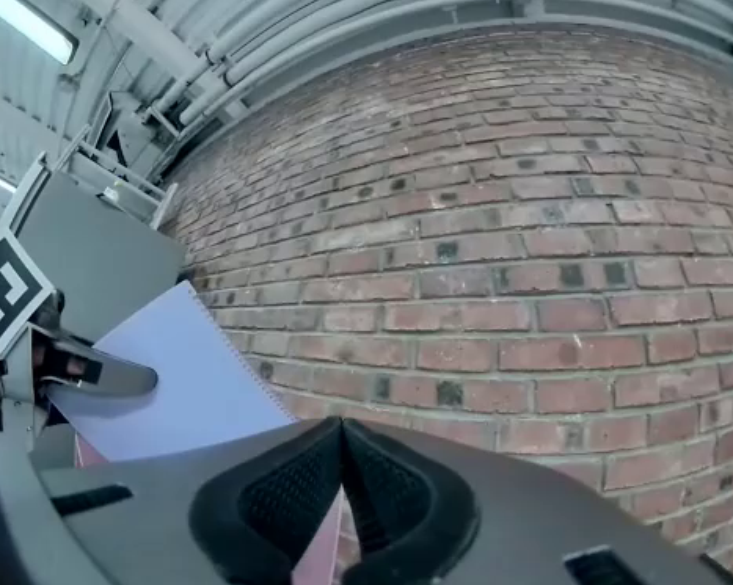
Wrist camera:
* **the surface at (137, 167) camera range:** 140.5 centimeters.
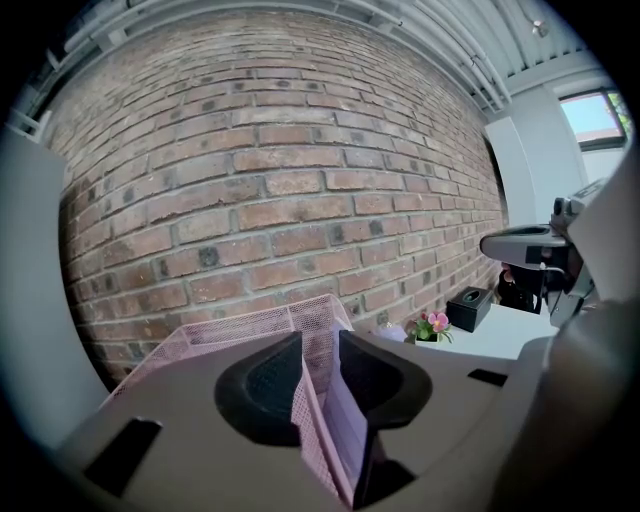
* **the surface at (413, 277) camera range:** 39.6 centimeters.
